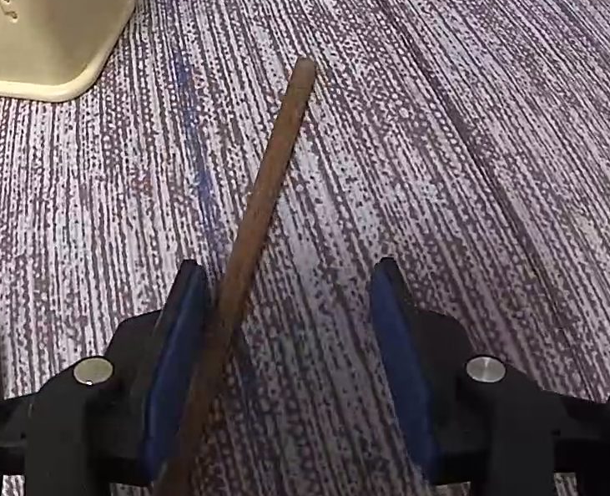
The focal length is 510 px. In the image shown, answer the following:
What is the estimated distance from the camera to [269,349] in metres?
0.126

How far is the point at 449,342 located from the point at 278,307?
0.167 feet

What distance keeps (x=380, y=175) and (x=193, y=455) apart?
93 mm

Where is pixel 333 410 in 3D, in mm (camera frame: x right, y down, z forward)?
(7, 39, 120)

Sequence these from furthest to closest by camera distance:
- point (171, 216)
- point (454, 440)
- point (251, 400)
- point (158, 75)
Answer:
point (158, 75)
point (171, 216)
point (251, 400)
point (454, 440)

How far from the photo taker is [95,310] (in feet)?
0.423

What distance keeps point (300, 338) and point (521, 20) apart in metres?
0.154

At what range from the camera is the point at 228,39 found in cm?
17.3

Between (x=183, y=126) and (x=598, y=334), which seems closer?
(x=598, y=334)

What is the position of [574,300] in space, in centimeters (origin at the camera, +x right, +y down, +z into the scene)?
(7.5, 1.8, 13.1)

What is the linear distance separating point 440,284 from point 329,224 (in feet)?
0.114

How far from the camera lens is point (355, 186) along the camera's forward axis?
146 mm

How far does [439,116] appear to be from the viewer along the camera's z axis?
0.158 metres

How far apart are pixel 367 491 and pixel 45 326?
0.301 ft

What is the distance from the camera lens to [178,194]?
14.5cm

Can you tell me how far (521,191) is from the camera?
146 mm

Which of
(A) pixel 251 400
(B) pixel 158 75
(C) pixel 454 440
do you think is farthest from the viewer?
(B) pixel 158 75

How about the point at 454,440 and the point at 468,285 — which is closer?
the point at 454,440

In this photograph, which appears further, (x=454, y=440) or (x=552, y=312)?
(x=552, y=312)

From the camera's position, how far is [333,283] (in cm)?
13.4

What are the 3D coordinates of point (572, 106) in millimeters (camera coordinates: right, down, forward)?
(97, -46, 162)

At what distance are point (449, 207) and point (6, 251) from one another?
0.131 metres

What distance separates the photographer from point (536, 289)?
13.2 centimetres
